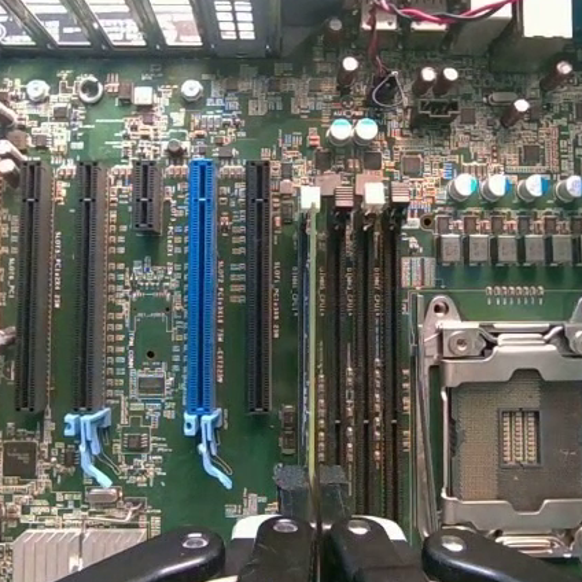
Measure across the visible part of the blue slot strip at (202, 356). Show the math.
True size ≈ 11.0 cm
Endpoints: (193, 160), (208, 473)
Size in pixels = √((208 - 193)² + (473 - 160)²) = 313 px
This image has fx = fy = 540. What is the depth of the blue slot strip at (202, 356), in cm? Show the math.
Distance = focal length · true size / size in pixels = 540 · 11.0 / 313 = 19.0 cm
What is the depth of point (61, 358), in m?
0.198
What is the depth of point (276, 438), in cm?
19.7
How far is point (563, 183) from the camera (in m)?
0.199
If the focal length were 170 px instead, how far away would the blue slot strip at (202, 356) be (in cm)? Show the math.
Distance = focal length · true size / size in pixels = 170 · 11.0 / 313 = 6.0 cm
